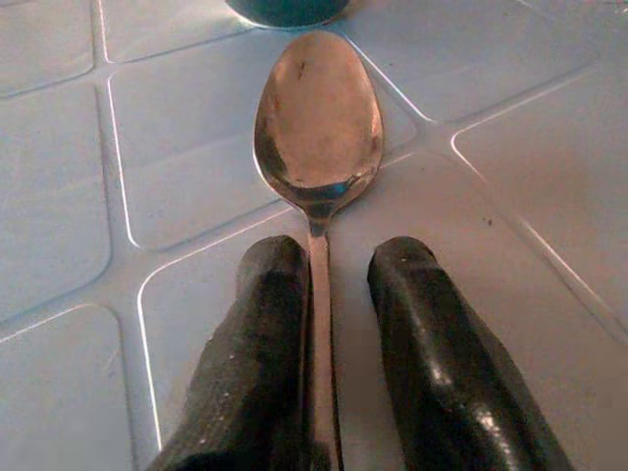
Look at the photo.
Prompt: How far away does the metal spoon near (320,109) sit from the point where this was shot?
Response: Its depth is about 13.2 cm.

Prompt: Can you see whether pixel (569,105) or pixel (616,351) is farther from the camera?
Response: I'd go with pixel (569,105).

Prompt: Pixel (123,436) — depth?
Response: Its depth is about 8.4 cm.

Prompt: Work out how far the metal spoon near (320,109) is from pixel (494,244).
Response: About 6.9 cm.

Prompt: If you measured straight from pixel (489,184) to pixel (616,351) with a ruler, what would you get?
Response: They're about 5.7 cm apart.

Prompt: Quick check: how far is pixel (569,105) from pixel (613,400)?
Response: I'd say 11.0 cm.

